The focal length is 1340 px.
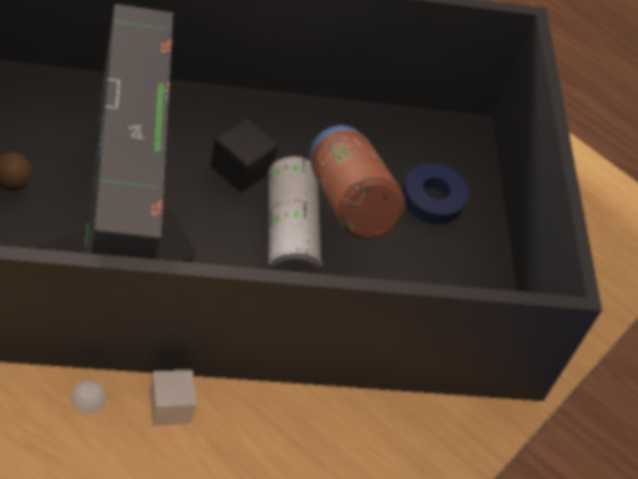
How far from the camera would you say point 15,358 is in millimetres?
1270

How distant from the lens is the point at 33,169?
1416 millimetres

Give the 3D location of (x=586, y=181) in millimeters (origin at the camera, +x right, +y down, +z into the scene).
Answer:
(314, -68, 1565)

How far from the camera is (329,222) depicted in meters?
1.450

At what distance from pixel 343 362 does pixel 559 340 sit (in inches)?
8.20

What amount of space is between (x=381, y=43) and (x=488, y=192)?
8.17 inches

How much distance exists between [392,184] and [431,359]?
0.174m

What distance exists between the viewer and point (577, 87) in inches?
109.25

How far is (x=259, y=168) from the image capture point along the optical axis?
144.2cm

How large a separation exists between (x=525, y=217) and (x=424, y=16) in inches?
9.65

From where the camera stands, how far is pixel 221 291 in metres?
1.192

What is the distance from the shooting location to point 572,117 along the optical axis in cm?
271.9

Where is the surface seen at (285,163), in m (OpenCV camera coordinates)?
(-0.036, -0.080, 1.422)

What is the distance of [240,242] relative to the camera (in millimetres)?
1411

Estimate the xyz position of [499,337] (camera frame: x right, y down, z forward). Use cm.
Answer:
(17.1, 9.3, 126.6)

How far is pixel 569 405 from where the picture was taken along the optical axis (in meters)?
2.298
